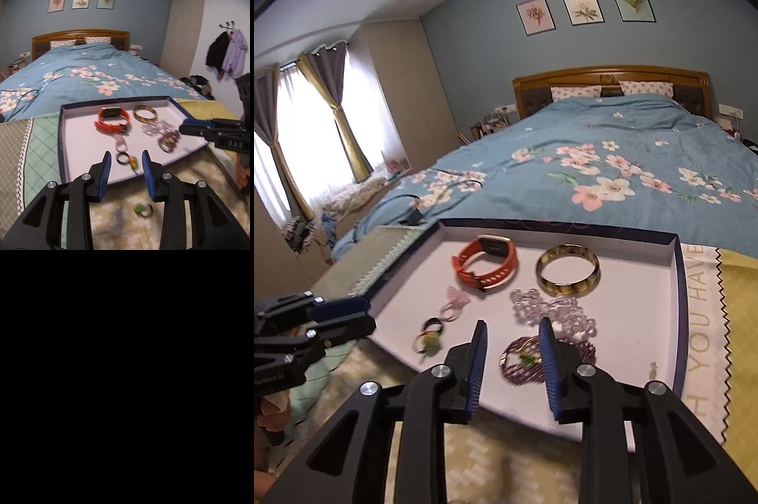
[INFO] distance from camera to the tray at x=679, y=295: 14.8cm
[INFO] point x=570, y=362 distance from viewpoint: 8.2cm
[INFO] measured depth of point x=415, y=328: 21.8cm
